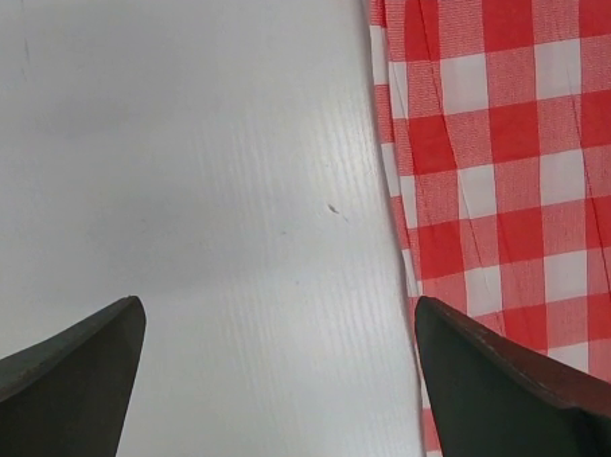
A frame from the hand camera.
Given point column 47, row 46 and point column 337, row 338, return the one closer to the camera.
point column 47, row 46

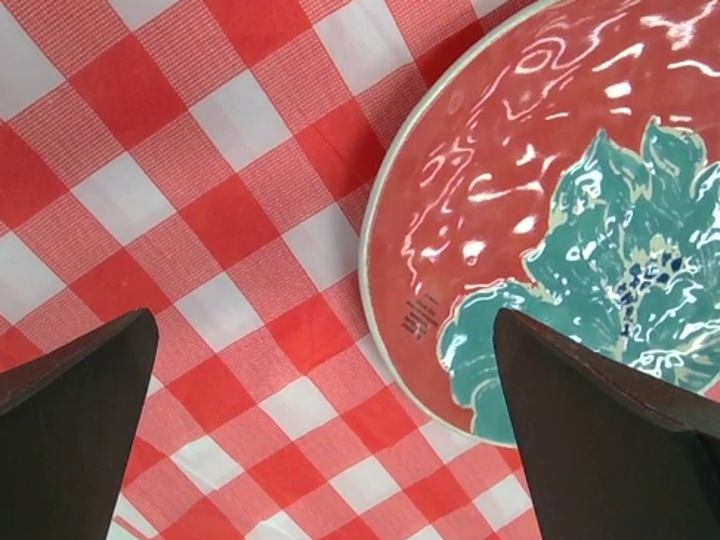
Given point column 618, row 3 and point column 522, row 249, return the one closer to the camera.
point column 618, row 3

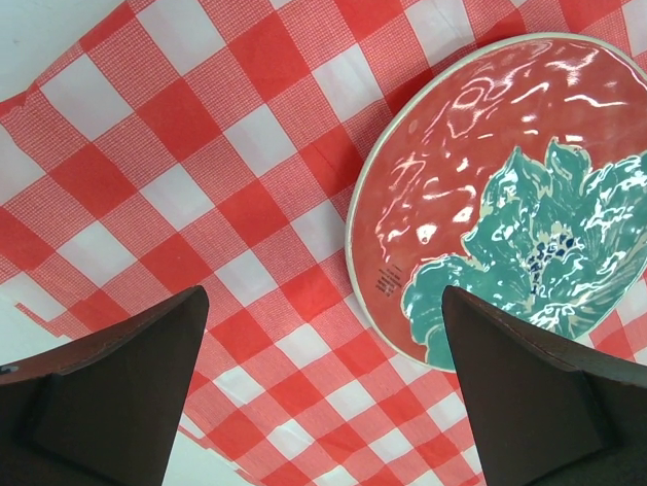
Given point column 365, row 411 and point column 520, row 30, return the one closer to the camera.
point column 520, row 30

